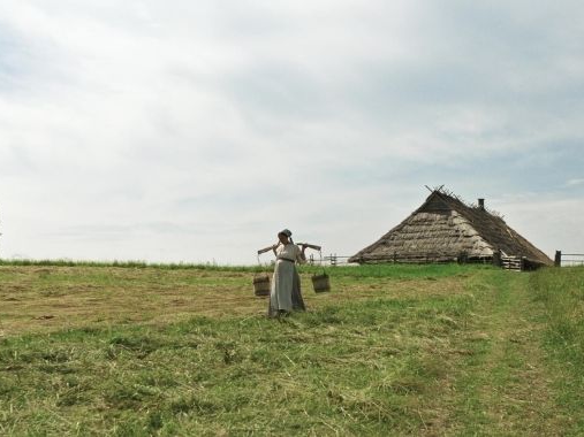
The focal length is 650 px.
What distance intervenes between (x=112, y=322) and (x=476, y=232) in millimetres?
35068

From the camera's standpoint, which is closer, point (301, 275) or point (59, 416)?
point (59, 416)

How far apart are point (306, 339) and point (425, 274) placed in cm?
1992

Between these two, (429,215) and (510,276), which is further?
(429,215)

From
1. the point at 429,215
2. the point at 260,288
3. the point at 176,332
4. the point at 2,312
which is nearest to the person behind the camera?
the point at 176,332

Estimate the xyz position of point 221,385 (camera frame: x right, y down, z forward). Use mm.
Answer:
(-751, 1794, 6916)

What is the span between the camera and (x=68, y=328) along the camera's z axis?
34.8 ft

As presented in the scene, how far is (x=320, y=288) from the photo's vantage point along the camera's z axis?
16.7 metres

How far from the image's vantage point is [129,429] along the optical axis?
543 centimetres

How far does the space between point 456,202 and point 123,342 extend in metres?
43.0

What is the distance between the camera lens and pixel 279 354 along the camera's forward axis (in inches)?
331

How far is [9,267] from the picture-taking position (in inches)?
1109

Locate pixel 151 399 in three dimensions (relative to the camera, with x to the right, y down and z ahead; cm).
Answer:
(-138, 179, 637)

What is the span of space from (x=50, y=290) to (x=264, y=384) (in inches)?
527

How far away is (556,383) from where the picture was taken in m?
7.13

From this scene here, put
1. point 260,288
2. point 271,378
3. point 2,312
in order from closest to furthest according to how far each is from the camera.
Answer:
point 271,378 → point 2,312 → point 260,288

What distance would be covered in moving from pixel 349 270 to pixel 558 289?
1277 centimetres

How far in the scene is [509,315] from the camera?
532 inches

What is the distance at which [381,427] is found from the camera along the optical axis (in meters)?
5.56

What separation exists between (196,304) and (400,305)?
15.7 ft

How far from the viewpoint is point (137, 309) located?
13965mm

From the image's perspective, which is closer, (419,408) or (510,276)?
(419,408)

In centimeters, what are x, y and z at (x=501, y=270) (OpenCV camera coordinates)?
(1112, 278, 3416)
